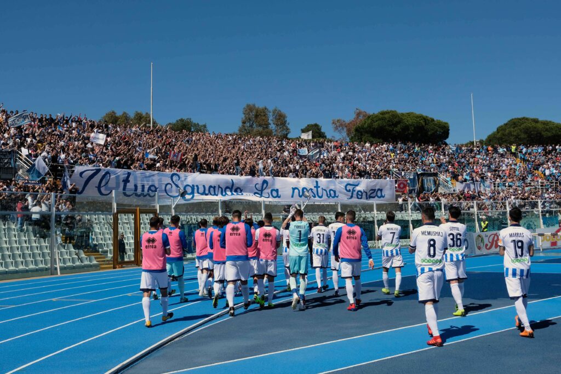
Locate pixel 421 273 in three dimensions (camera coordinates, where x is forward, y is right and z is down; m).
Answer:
(8.28, 2.21, 1.36)

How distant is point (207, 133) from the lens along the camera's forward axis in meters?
37.8

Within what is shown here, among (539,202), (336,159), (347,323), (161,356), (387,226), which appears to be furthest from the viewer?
(336,159)

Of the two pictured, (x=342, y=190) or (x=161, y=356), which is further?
(x=342, y=190)

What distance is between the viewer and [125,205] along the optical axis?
75.2 ft

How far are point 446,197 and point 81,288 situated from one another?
2692 cm

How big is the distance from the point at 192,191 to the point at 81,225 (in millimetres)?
6723

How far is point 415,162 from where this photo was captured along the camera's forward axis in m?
45.2

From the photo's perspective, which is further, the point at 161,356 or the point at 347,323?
the point at 347,323

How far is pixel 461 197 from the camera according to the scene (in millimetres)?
37500

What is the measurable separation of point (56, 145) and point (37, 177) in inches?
124

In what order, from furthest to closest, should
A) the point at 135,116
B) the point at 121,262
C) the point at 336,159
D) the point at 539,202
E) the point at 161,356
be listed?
the point at 135,116, the point at 336,159, the point at 539,202, the point at 121,262, the point at 161,356

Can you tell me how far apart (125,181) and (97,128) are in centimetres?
610

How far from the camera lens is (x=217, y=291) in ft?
39.5

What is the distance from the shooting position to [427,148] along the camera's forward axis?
2004 inches

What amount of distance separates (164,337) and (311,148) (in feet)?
102

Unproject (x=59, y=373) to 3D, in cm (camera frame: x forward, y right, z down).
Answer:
(694, -290, 245)

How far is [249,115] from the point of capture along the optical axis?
76.2m

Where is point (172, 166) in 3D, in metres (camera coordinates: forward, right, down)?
(28.98, -5.94, -1.11)

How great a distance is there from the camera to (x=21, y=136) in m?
24.4

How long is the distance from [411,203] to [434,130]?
51.5 metres

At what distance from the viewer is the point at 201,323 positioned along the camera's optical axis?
400 inches

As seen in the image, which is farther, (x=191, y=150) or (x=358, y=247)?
(x=191, y=150)
